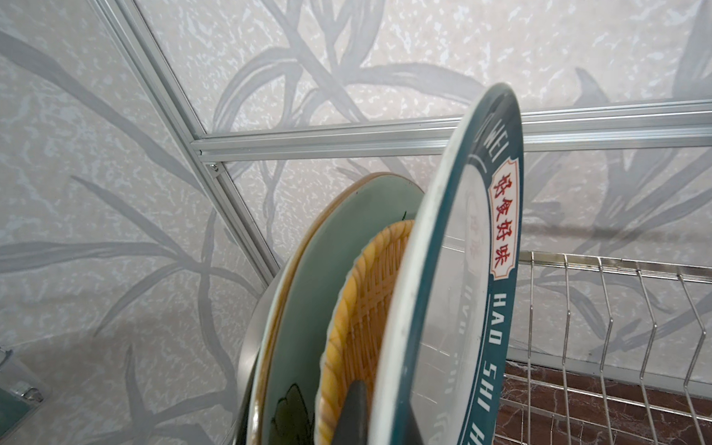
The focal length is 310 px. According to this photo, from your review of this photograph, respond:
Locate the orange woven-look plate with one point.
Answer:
[363, 295]

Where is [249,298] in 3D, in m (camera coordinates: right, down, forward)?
(-0.211, 0.144, 0.637)

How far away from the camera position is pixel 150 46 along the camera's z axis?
1.403ft

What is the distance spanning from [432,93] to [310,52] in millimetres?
149

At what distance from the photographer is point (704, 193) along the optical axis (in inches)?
11.20

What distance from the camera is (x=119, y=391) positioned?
44.5cm

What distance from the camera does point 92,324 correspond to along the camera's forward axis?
0.42 meters

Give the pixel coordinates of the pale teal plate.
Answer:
[326,257]

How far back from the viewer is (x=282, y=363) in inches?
4.16

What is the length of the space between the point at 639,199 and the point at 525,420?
0.33 metres

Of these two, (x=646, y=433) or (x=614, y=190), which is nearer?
(x=614, y=190)

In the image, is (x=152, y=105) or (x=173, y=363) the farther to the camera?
(x=173, y=363)

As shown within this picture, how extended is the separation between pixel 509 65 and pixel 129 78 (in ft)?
1.56

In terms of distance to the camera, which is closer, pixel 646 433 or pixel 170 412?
pixel 646 433

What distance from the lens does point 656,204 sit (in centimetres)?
30.8

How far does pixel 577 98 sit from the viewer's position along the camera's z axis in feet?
0.93

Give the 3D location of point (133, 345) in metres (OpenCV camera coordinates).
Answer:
(-0.310, 0.162, 0.458)

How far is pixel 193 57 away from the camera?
42.8cm

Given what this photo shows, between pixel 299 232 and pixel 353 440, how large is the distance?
1.674ft
